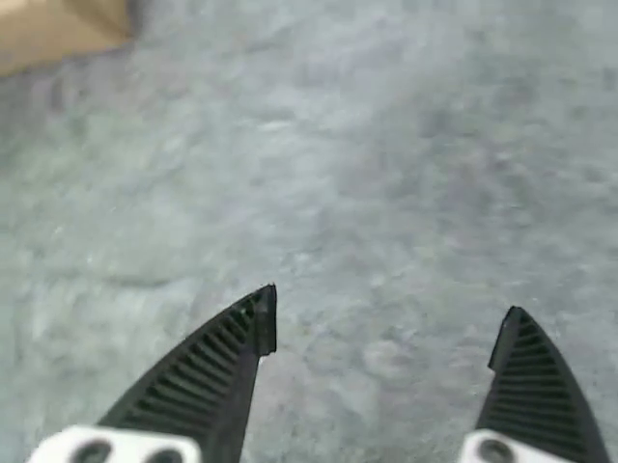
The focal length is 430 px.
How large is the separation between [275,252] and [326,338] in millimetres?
47

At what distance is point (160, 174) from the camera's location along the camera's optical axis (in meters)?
0.20

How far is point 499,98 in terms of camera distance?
0.592 ft

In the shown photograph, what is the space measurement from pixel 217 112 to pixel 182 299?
0.09m

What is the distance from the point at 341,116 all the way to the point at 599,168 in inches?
4.29

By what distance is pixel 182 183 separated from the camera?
19.9 cm

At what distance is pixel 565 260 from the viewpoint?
0.19 meters

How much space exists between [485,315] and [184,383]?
145 millimetres

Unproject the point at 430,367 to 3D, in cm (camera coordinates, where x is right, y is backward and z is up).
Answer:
(5.1, -19.9, -6.1)

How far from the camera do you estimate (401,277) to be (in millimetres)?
195

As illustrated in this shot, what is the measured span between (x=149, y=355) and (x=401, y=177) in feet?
0.48

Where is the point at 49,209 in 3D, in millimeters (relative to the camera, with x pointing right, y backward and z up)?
(-127, -208, 11)

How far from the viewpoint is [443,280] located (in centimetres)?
19.3

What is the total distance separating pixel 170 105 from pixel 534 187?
0.16 m

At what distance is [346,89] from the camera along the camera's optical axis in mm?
186

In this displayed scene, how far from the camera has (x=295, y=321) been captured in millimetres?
203

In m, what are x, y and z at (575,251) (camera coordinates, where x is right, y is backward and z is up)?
(0.110, -0.186, -0.008)

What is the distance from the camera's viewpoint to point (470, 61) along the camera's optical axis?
0.589ft
